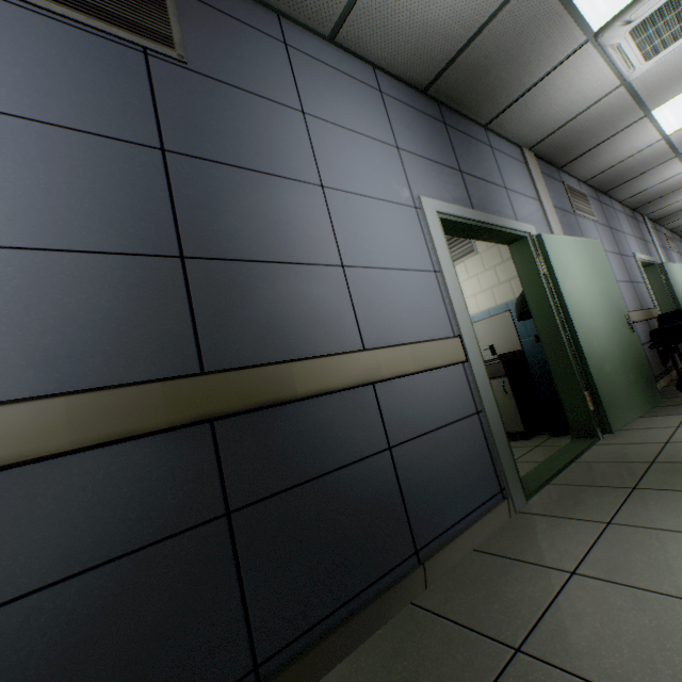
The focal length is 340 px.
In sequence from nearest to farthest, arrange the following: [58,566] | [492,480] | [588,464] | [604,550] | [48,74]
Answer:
1. [58,566]
2. [48,74]
3. [604,550]
4. [492,480]
5. [588,464]

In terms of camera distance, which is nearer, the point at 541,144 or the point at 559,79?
the point at 559,79

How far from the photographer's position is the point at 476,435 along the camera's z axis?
2129 mm

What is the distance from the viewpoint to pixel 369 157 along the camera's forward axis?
227 centimetres

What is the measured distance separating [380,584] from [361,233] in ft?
5.80

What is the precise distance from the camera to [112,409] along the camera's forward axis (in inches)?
41.0

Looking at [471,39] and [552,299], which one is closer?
[471,39]

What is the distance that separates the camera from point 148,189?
4.42 feet

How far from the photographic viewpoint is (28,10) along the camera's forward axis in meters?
1.27

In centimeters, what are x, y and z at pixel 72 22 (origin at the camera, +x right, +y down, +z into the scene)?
(-106, -126, 135)

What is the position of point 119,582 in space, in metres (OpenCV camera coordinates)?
(-0.64, 0.70, 0.99)

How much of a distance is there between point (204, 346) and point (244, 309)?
0.24m

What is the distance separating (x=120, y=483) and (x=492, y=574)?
1591mm

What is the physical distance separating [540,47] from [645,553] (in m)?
3.57

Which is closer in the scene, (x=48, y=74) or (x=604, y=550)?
(x=48, y=74)

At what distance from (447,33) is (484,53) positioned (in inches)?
17.4

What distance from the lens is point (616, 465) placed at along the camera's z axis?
2.46 meters

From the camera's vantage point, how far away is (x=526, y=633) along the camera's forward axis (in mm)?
1187

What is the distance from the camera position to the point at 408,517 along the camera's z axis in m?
1.65

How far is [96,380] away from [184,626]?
0.80 m

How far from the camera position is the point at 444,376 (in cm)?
210

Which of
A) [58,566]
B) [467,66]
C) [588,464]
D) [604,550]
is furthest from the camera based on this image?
[467,66]

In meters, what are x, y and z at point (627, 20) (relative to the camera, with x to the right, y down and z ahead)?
(2.25, -2.51, 2.68)
